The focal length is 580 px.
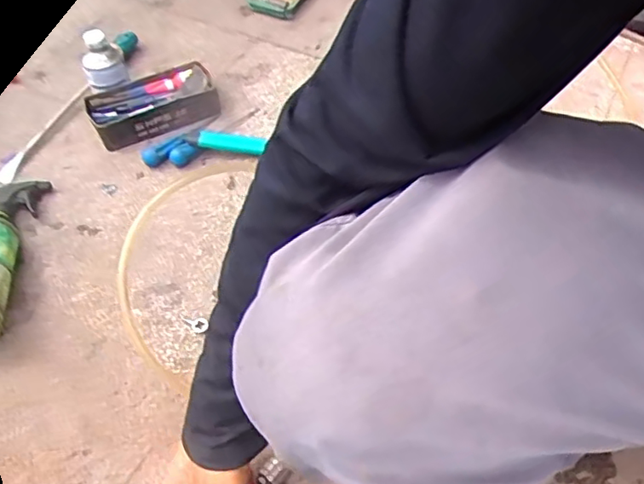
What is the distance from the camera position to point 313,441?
26.7 cm

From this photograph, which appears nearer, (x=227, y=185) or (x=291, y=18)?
(x=227, y=185)

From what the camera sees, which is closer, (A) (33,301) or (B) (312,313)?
(B) (312,313)

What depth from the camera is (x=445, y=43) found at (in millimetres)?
263

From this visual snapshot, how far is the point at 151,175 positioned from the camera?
2.714 feet

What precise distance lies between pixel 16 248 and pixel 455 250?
2.050 ft

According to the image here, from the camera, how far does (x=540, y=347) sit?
27.2 centimetres

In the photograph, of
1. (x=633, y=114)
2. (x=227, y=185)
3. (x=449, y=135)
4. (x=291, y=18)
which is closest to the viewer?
(x=449, y=135)

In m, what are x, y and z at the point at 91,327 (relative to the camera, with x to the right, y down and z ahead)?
(-0.270, 0.100, 0.682)

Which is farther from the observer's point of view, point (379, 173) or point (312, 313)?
point (379, 173)

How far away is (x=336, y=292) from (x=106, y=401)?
453mm

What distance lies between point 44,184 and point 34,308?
0.20 m

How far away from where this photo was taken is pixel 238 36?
1021mm

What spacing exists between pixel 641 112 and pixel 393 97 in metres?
0.84

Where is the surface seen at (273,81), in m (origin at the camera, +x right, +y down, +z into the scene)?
(-0.080, -0.265, 0.962)

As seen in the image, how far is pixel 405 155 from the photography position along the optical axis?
310 millimetres

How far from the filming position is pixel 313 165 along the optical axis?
1.110ft

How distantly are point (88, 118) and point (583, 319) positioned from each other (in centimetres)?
77.3

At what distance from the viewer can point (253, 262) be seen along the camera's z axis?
1.268ft

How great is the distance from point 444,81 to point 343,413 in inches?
6.33

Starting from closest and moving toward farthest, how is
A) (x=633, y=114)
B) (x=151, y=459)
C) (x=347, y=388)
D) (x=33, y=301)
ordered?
(x=347, y=388), (x=151, y=459), (x=33, y=301), (x=633, y=114)

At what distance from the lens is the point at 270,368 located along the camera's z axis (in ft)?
0.92

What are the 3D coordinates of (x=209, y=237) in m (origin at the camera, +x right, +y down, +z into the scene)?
(-0.148, -0.006, 0.766)
